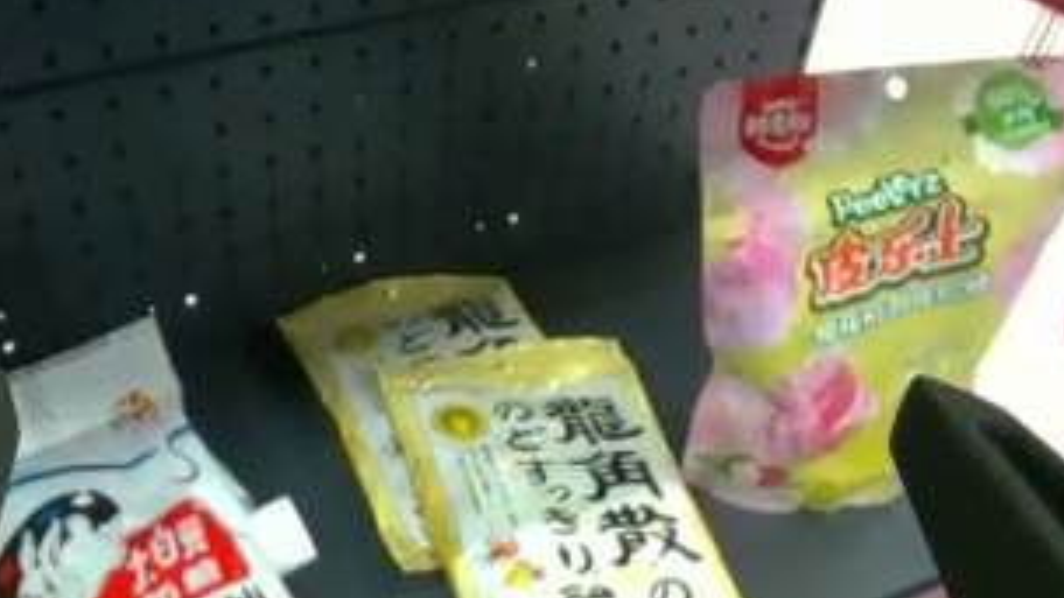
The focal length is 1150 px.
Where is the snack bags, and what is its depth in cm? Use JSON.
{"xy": [554, 498], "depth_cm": 52.2}
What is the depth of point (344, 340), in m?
0.606
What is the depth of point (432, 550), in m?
0.522
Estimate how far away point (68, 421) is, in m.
0.515
